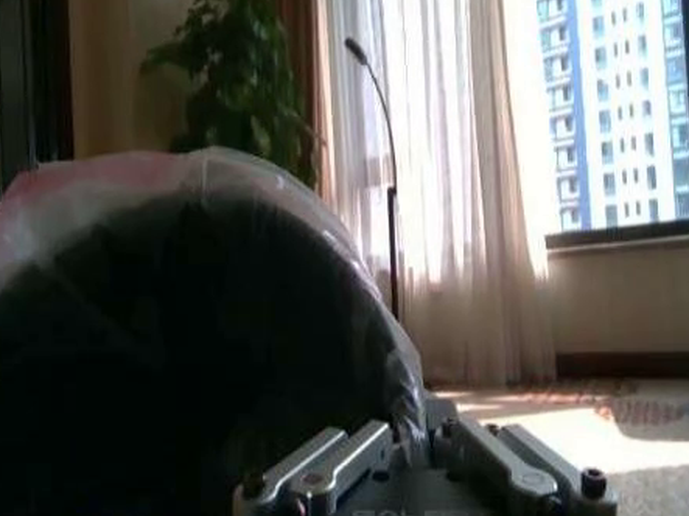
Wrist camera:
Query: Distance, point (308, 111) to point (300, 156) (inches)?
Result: about 20.5 inches
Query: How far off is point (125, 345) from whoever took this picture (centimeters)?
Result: about 22.3 centimeters
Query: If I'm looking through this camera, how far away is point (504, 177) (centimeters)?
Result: about 245.5 centimeters
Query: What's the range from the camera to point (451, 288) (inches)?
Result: about 103.9 inches
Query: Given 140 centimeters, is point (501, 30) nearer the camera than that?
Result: no
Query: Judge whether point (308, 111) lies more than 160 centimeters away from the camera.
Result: yes
